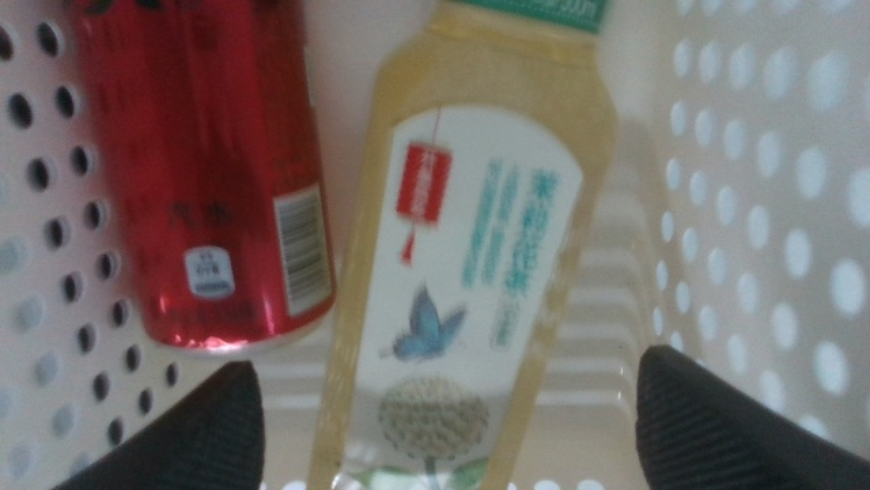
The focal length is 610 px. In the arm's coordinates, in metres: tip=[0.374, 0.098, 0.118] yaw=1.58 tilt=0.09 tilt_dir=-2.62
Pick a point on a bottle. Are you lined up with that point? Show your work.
Bottle: pixel (494, 123)
Where the gripper would land: (458, 285)
Error right in the image ≈ 0.011 m
Error up in the image ≈ 0.047 m
Image right, in the arm's axes = (cos(yaw), sin(yaw)) = (cos(1.58), sin(1.58)) = (-0.009, 1.000)
Image up, in the arm's axes = (-sin(yaw), cos(yaw)) = (-1.000, -0.009)
Move = error right * image right + error up * image up = 0.011 * (-0.009, 1.000) + 0.047 * (-1.000, -0.009) = (-0.047, 0.011) m
Target = tip + move = (0.374, 0.098) + (-0.047, 0.011) = (0.327, 0.109) m
Length of the move = sqrt((-0.047)^2 + 0.011^2) = 0.048 m
Lined up (within 0.02 m)? 0.048 >= 0.02, so no
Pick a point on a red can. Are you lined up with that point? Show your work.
Red can: pixel (195, 61)
Where the gripper would land: (458, 285)
Error right in the image ≈ -0.061 m
Error up in the image ≈ 0.067 m
Image right, in the arm's axes = (cos(yaw), sin(yaw)) = (cos(1.58), sin(1.58)) = (-0.009, 1.000)
Image up, in the arm's axes = (-sin(yaw), cos(yaw)) = (-1.000, -0.009)
Move = error right * image right + error up * image up = -0.061 * (-0.009, 1.000) + 0.067 * (-1.000, -0.009) = (-0.066, -0.062) m
Target = tip + move = (0.374, 0.098) + (-0.066, -0.062) = (0.308, 0.036) m
Length of the move = sqrt((-0.066)^2 + (-0.062)^2) = 0.091 m
Lined up (within 0.02 m)? 0.091 >= 0.02, so no
